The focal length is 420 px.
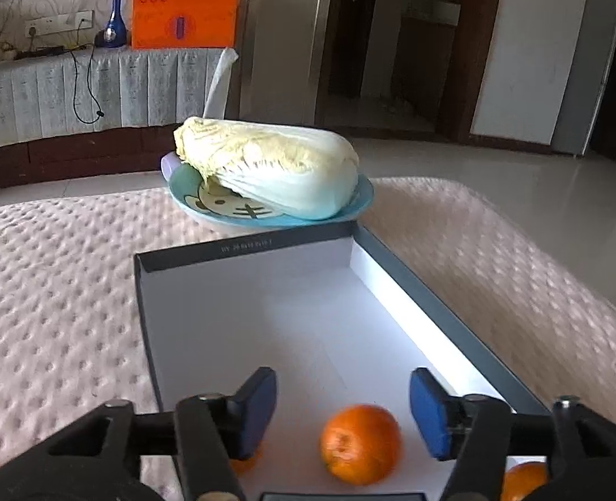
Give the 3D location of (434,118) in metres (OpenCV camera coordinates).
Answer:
(0.885, -0.956, 2.825)

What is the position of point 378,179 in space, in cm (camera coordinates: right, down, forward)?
(8.9, -9.1, 53.0)

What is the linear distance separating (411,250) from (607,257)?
1.721 m

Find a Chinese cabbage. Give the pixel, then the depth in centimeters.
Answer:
[272,167], 37.7 centimeters

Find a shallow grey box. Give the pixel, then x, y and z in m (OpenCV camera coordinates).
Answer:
[464, 334], at (0.092, 0.049, 0.234)

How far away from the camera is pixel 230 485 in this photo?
0.211 feet

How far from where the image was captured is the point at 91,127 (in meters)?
1.468

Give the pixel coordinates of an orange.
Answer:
(360,443)

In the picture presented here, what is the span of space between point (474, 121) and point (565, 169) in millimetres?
839

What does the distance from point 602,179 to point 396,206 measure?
3047mm

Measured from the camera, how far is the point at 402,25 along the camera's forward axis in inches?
121.69

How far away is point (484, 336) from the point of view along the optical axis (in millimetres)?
291

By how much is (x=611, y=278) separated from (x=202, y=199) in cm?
168.5

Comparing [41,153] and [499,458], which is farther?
[41,153]

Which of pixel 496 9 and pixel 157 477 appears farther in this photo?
pixel 496 9

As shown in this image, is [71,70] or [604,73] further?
[604,73]

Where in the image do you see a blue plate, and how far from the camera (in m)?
[359,201], 0.404 m

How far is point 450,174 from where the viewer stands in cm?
209.2

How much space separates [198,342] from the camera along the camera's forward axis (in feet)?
0.853

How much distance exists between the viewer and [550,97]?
244.8 centimetres

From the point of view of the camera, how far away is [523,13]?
2058mm
